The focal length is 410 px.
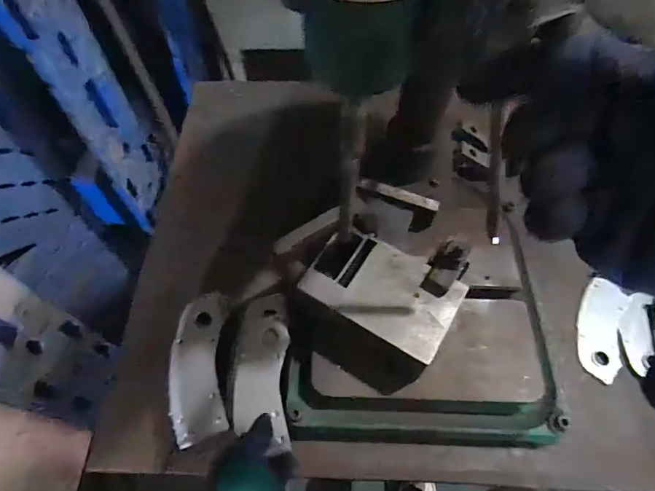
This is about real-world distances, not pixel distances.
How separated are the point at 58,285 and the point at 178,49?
64.3 centimetres

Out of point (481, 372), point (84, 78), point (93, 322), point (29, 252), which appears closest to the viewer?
point (481, 372)

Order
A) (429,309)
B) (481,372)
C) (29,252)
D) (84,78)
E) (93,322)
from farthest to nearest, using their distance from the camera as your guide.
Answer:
1. (93,322)
2. (29,252)
3. (84,78)
4. (481,372)
5. (429,309)

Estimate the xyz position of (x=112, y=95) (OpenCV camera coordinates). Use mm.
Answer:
(-409, -287, 775)

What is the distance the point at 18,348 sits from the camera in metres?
0.607

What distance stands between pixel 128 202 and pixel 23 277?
242 millimetres

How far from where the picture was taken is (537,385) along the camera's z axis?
53.4 centimetres

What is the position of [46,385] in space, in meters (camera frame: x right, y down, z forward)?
(-0.472, 0.236, 0.683)

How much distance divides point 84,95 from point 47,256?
13.22 inches

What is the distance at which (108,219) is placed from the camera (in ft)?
3.128

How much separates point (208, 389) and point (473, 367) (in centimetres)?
34.8

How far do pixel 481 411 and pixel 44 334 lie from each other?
0.674 metres

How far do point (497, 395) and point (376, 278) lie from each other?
0.223 meters

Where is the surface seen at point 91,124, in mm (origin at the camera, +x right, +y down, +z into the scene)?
(-426, -219, 733)

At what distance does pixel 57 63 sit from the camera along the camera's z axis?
639 mm

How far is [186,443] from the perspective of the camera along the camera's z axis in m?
0.495

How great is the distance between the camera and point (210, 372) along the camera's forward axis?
520mm

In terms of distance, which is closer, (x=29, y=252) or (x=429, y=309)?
(x=429, y=309)

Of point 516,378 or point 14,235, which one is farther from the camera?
point 14,235

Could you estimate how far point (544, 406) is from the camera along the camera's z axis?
528 millimetres

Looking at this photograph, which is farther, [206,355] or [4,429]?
[4,429]

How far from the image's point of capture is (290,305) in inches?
22.43

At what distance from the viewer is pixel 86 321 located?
0.954 metres
